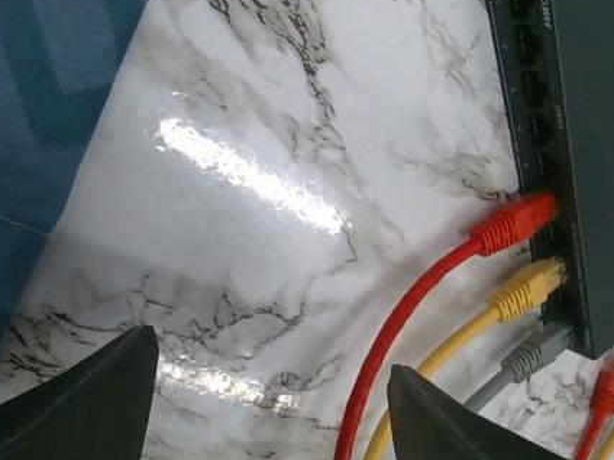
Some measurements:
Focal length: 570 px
how wide the red plug at pixel [527, 214] is?
1.5 cm
What depth does the camera see the red plug at pixel [527, 214] at?
A) 20.2 cm
B) 30.0 cm
A
